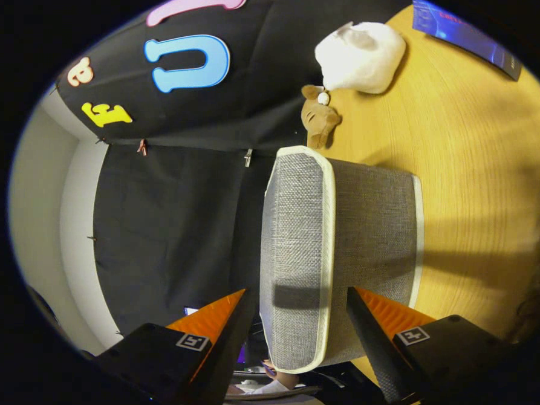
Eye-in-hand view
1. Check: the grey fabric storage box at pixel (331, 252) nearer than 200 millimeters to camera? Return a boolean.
true
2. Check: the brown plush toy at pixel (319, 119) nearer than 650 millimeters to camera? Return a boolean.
true
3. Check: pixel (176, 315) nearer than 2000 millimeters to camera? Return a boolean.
true
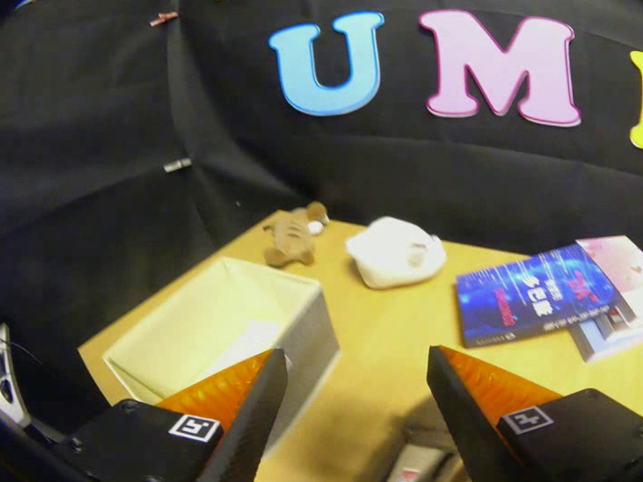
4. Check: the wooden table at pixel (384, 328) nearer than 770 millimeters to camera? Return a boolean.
true
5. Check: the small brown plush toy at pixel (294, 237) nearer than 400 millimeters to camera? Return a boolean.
false
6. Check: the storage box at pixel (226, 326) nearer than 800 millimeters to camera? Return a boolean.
true
